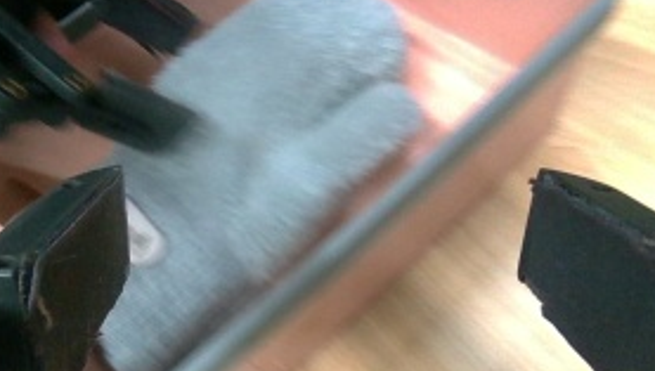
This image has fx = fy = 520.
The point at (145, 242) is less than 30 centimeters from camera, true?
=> Yes.
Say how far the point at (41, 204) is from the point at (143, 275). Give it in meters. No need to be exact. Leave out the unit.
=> 0.12
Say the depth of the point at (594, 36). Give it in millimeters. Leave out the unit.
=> 191
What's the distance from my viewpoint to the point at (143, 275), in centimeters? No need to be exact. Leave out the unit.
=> 19
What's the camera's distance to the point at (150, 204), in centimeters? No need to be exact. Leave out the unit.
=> 20
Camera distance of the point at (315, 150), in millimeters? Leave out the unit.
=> 218
